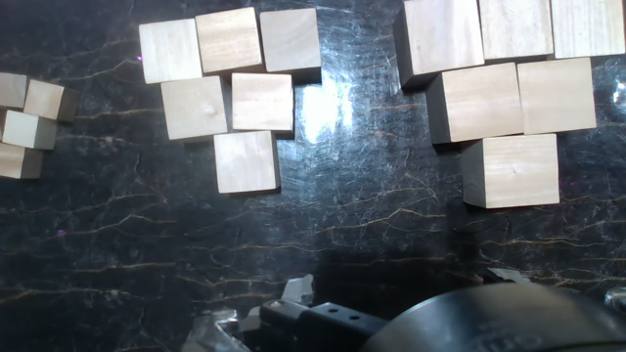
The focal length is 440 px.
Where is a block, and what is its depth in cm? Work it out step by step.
Location: (510, 164)
Edges: (508, 137), (512, 206)
Size in pixels = √((512 − 508)² + (206 − 137)²) = 69 px
Physical size ≈ 5.7 cm
Distance from the camera = focal length × physical size / size in pixels = 440 × 5.7 / 69 = 36.3 cm
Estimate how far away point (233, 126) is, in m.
0.375
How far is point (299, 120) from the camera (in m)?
0.424
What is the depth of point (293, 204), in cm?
42.6
